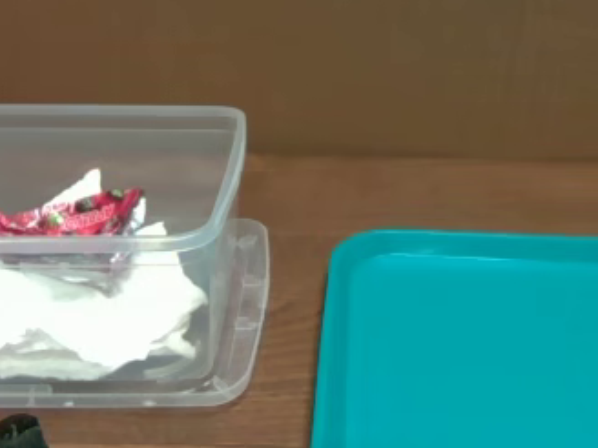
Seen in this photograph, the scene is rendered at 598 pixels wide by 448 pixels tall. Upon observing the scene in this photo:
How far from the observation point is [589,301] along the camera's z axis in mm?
392

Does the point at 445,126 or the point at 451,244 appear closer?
the point at 451,244

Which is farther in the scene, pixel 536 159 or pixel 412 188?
pixel 536 159

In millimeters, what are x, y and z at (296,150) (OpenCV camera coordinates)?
(-2, -76, 613)

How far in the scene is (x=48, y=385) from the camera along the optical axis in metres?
0.321

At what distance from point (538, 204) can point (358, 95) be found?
0.200 m

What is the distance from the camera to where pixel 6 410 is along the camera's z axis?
0.319 m

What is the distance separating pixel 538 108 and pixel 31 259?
485mm

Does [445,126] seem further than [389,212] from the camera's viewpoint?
Yes

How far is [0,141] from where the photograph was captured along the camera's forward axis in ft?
1.444

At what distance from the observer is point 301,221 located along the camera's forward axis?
49.4cm

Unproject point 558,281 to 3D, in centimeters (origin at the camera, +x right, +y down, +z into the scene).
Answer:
(18.7, 4.1, 41.3)

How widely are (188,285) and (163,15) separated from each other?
1.009 feet

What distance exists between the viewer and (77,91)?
0.597 meters

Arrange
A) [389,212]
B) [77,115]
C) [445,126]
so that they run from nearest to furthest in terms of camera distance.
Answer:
[77,115], [389,212], [445,126]

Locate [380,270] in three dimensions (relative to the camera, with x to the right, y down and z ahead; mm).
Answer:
(59, 34, 426)

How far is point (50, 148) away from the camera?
440 mm

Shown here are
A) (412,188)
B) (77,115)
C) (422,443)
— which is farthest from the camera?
(412,188)

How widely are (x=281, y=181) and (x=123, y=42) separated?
0.198m

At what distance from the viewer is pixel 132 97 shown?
59.7 cm

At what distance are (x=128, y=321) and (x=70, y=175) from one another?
16.8cm

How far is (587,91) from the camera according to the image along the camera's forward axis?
1.858ft

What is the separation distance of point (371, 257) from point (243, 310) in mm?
110
